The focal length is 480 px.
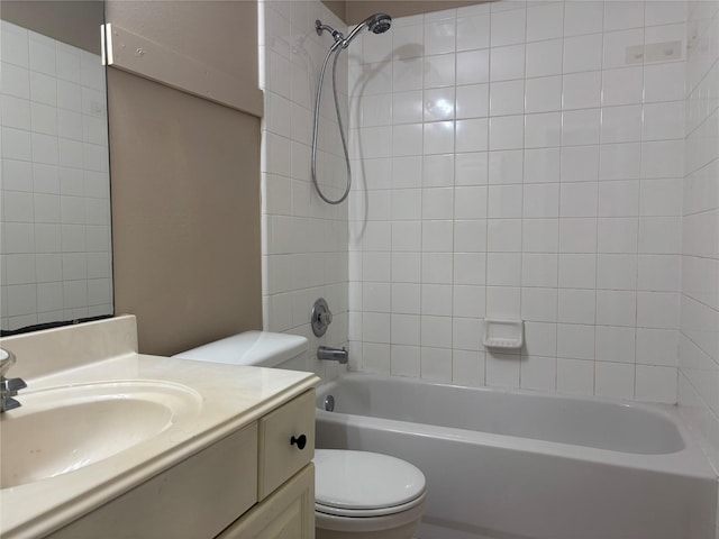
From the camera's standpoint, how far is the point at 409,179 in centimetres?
235

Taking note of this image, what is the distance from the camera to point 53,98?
1.07 meters

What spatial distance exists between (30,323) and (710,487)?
1812 millimetres

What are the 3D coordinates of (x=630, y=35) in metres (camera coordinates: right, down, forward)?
(1.12, -0.97, 1.98)

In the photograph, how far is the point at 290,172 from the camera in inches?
76.0

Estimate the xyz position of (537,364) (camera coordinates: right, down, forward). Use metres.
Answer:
(0.81, 0.43, 2.18)

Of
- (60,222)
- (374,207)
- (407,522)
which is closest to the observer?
(60,222)

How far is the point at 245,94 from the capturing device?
1.64 m

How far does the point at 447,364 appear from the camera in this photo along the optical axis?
2.33m

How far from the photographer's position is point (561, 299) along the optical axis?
6.98ft

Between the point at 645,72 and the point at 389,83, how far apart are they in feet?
3.63

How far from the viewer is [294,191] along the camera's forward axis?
1962mm

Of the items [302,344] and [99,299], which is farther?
[302,344]

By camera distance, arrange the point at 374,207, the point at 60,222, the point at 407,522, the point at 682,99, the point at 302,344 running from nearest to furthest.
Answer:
the point at 60,222 < the point at 407,522 < the point at 302,344 < the point at 682,99 < the point at 374,207

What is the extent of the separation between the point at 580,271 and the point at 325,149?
1261mm

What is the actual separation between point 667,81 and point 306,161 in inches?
59.3

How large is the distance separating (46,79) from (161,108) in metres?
0.31

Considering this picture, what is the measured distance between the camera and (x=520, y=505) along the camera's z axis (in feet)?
5.10

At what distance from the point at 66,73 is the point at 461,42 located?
1722 mm

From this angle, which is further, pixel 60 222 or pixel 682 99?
pixel 682 99

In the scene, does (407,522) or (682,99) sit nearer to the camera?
(407,522)

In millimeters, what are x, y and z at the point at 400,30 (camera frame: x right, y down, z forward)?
(201, -1169, 2344)

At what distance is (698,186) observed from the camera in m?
1.68
